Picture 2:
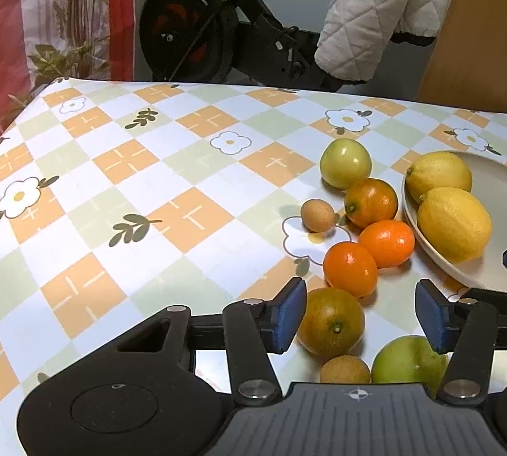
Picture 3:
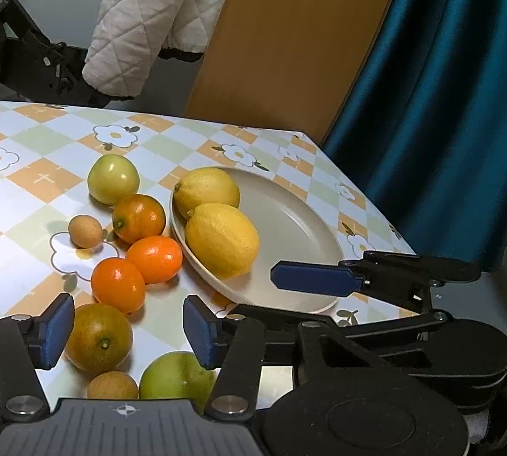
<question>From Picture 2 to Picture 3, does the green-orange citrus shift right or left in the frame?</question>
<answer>Left.</answer>
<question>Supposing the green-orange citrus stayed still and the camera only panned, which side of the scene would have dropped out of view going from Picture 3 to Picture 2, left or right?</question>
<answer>Right.</answer>
